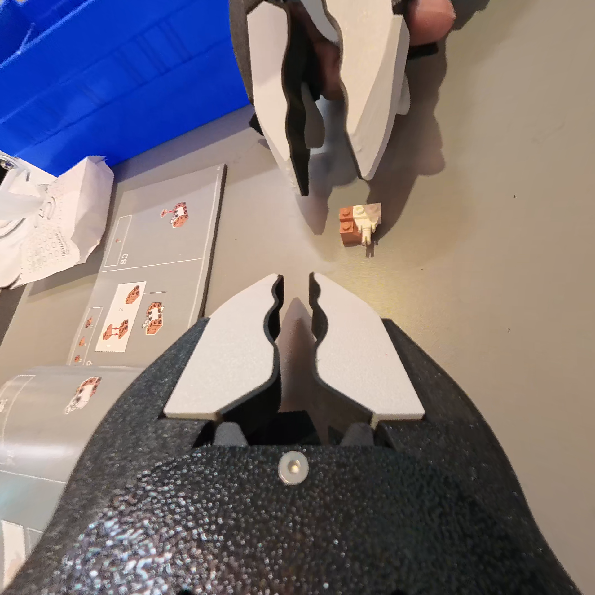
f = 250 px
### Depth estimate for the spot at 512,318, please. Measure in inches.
Roughly 4.8in

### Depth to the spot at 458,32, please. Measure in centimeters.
Roughly 18.5cm

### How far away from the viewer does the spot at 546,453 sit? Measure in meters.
Roughly 0.103m

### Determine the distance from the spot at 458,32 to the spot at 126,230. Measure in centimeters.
Roughly 32.0cm

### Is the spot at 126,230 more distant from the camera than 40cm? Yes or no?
No

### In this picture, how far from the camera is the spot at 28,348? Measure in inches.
Roughly 9.4in

